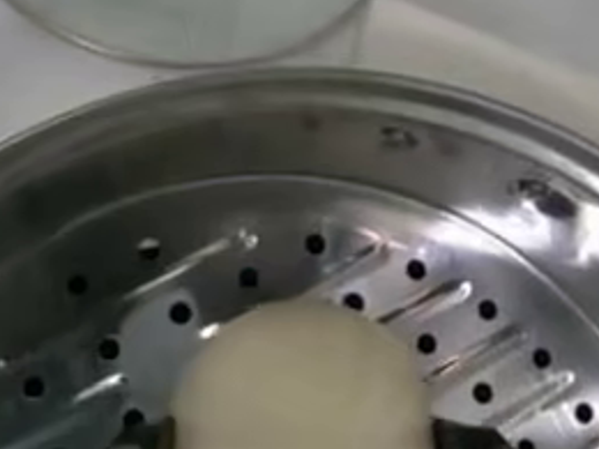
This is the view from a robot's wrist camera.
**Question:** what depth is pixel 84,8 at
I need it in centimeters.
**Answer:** 41.2 centimetres

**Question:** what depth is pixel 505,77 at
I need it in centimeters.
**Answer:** 45.3 centimetres

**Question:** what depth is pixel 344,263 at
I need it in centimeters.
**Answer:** 25.2 centimetres

